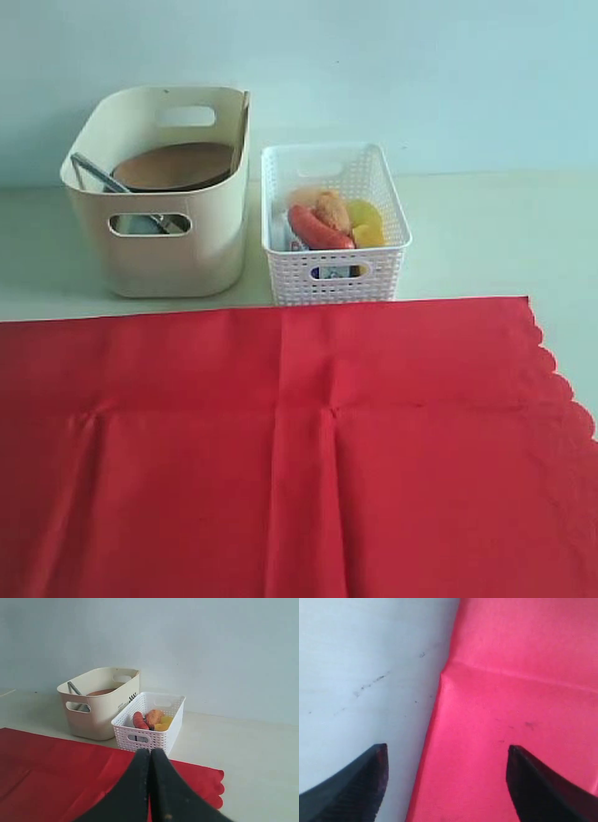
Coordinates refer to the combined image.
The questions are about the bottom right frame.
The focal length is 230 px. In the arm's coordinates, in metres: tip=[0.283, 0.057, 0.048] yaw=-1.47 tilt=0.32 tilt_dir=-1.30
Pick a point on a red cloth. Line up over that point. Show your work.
Red cloth: pixel (510, 691)
Spot straight below the gripper: (424, 718)
Error right in the picture ~ 0.074 m
Error up in the picture ~ 0.016 m
Picture right, in the arm's axes = (cos(yaw), sin(yaw)) = (cos(-1.47), sin(-1.47)) = (0.101, -0.995)
Picture up, in the arm's axes = (-sin(yaw), cos(yaw)) = (0.995, 0.101)
Move = error right * picture right + error up * picture up = 0.074 * (0.101, -0.995) + 0.016 * (0.995, 0.101) = (0.023, -0.072) m
Goal = tip + move = (0.283, 0.057) + (0.023, -0.072) = (0.306, -0.015) m
Distance to move = sqrt(0.023**2 + (-0.072)**2) = 0.076 m
Lined up before the move (within 0.02 m)? 0.076 >= 0.02, so no
